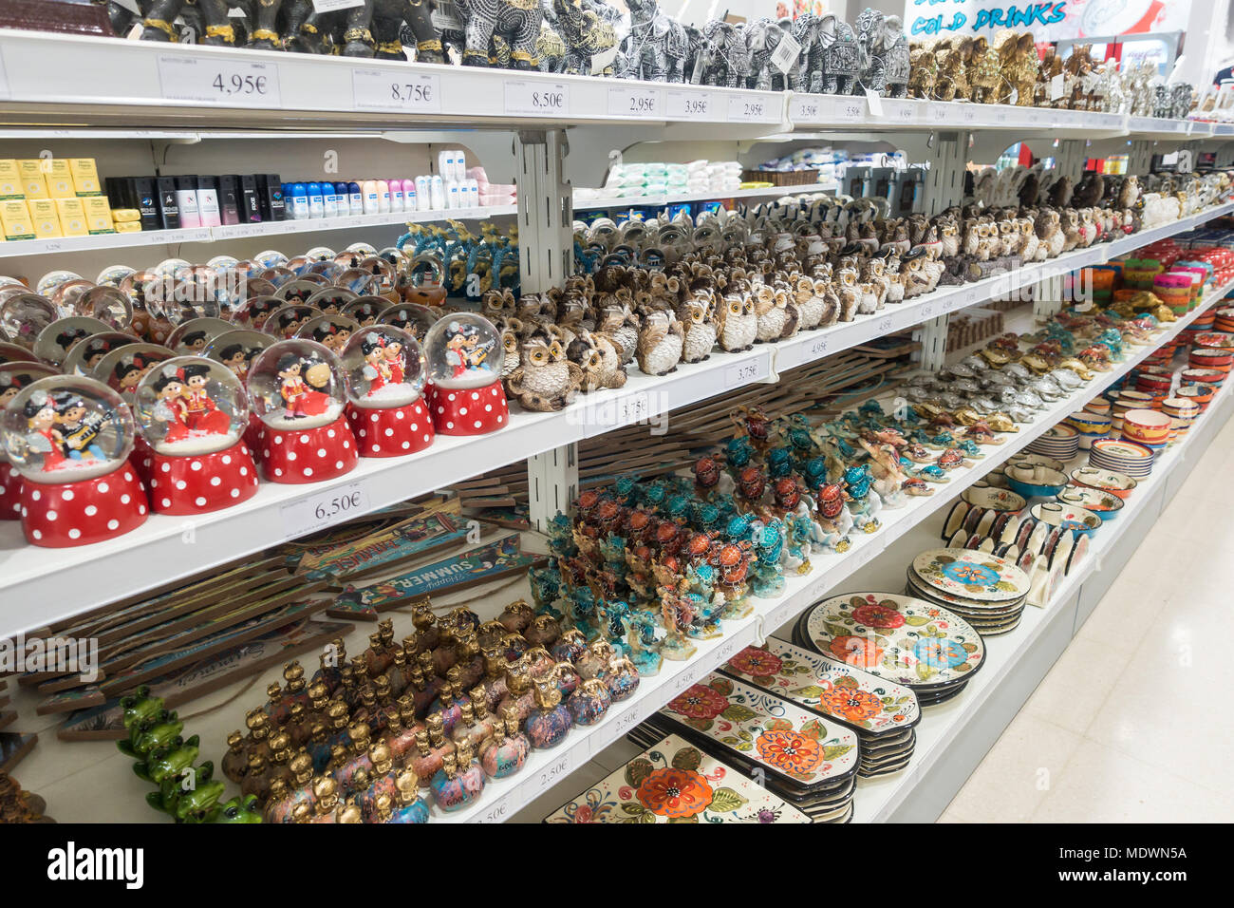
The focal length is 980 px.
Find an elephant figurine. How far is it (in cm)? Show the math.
Location: (883, 53)
Endpoints: (874, 10), (892, 97)
Apparent size = √((892 − 874)² + (97 − 10)²) = 89 px
True size ≈ 8.6 cm
Depth = focal length × true size ÷ apparent size = 980 × 8.6 ÷ 89 = 94.7 cm
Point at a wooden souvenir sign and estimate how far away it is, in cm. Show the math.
Location: (208, 676)
Endpoints: (57, 735), (350, 624)
Apparent size = √((350 − 57)² + (735 − 624)²) = 313 px
True size ≈ 25.6 cm
Depth = focal length × true size ÷ apparent size = 980 × 25.6 ÷ 313 = 80.2 cm
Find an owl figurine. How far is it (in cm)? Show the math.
Location: (543, 374)
Endpoints: (539, 331), (547, 411)
Apparent size = √((547 − 539)² + (411 − 331)²) = 80 px
True size ≈ 5.7 cm
Depth = focal length × true size ÷ apparent size = 980 × 5.7 ÷ 80 = 69.8 cm
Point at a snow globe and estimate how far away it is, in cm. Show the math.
Location: (196, 436)
Endpoints: (181, 356), (208, 510)
Apparent size = √((208 − 181)² + (510 − 356)²) = 156 px
True size ≈ 8.6 cm
Depth = focal length × true size ÷ apparent size = 980 × 8.6 ÷ 156 = 54.0 cm
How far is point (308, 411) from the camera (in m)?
0.572
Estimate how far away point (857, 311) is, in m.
1.011
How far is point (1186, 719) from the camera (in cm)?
124.6
